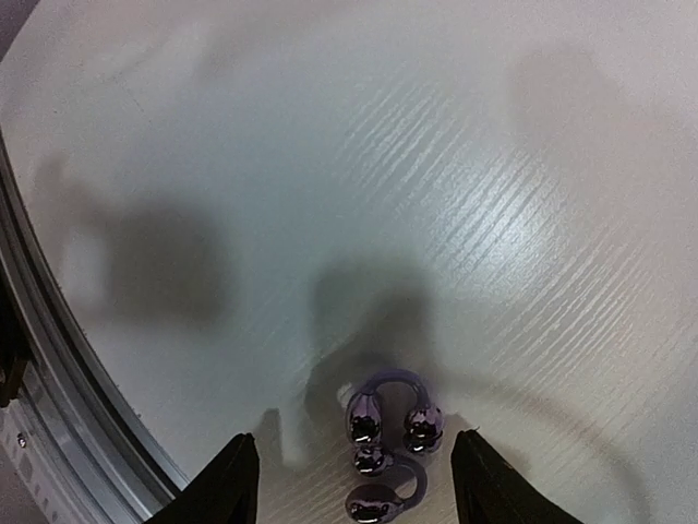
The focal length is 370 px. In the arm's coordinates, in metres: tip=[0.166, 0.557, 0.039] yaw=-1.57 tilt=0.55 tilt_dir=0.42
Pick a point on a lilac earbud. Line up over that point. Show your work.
Lilac earbud: at (372, 502)
Going straight down, the gripper lands at: (365, 435)
Offset right in the image: about 0.002 m
Offset up in the image: about -0.026 m
Image right, in the arm's axes = (cos(yaw), sin(yaw)) = (cos(-1.57), sin(-1.57)) = (0.001, -1.000)
Image up, in the arm's axes = (-sin(yaw), cos(yaw)) = (1.000, 0.001)
Move = offset right * image right + offset up * image up = 0.002 * (0.001, -1.000) + (-0.026) * (1.000, 0.001) = (-0.026, -0.002) m
Goal = tip + move = (0.166, 0.557) + (-0.026, -0.002) = (0.140, 0.555) m
Distance to move = sqrt((-0.026)^2 + (-0.002)^2) = 0.026 m
Already lined up (within 0.02 m)? 0.026 >= 0.02, so no
